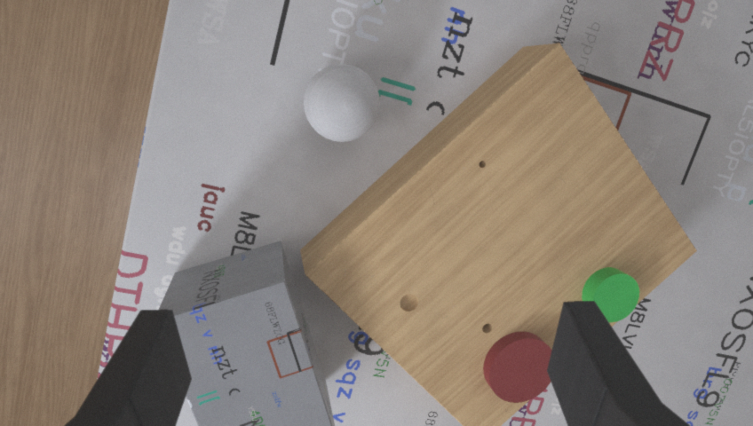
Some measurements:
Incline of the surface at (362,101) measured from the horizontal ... 24 degrees
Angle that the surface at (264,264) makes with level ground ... 90 degrees
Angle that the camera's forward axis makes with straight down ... 19 degrees
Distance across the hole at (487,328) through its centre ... 0.7 cm
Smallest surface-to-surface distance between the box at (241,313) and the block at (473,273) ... 1.0 cm
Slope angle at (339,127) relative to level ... 36 degrees
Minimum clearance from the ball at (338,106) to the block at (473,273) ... 3.2 cm
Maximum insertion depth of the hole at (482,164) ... 0.6 cm
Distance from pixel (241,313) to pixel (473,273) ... 13.7 cm
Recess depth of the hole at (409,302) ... 0.4 cm
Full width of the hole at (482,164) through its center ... 0.4 cm
